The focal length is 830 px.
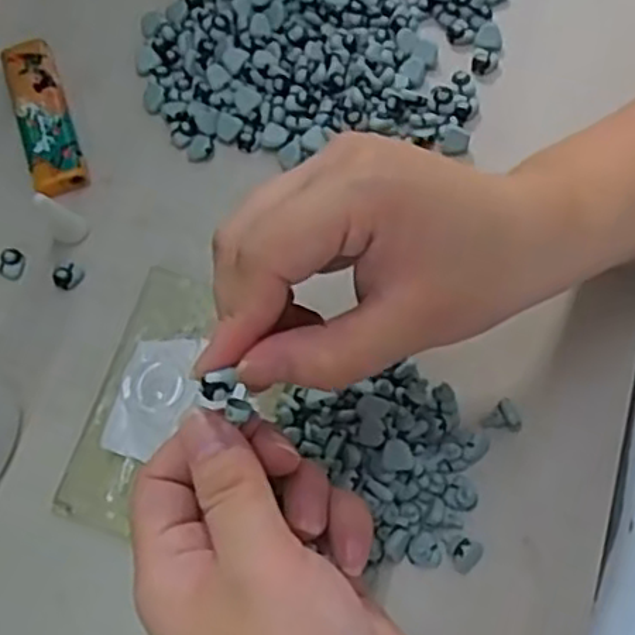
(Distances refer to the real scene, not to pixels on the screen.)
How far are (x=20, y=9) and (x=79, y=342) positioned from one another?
170 mm

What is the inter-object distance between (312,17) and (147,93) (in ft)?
0.280

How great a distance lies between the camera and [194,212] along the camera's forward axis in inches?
14.36

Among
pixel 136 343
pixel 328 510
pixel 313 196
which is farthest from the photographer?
pixel 136 343

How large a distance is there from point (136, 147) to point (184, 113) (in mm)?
27

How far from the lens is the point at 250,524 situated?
226 millimetres

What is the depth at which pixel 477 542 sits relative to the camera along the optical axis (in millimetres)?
311

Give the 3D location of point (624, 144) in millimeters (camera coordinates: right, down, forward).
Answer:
(103, -58, 282)

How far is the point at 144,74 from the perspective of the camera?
1.285 ft

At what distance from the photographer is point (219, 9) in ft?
1.312

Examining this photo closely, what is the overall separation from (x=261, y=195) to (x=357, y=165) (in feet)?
0.104

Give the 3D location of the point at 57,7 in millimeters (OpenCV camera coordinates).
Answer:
(-124, -148, 399)

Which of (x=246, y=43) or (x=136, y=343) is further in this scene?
(x=246, y=43)

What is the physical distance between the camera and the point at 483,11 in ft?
1.292

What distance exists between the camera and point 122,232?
0.366 meters

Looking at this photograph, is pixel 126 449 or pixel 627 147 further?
pixel 126 449

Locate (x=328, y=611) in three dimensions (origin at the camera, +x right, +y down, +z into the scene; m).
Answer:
(0.003, 0.076, 0.214)

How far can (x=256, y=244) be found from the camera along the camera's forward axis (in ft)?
0.780

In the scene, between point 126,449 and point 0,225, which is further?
point 0,225

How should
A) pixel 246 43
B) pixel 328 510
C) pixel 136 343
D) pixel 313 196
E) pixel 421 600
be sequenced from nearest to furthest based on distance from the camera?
pixel 313 196 → pixel 328 510 → pixel 421 600 → pixel 136 343 → pixel 246 43

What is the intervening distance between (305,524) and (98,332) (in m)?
0.141

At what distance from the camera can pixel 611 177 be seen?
275mm

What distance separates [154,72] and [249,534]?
0.247 m
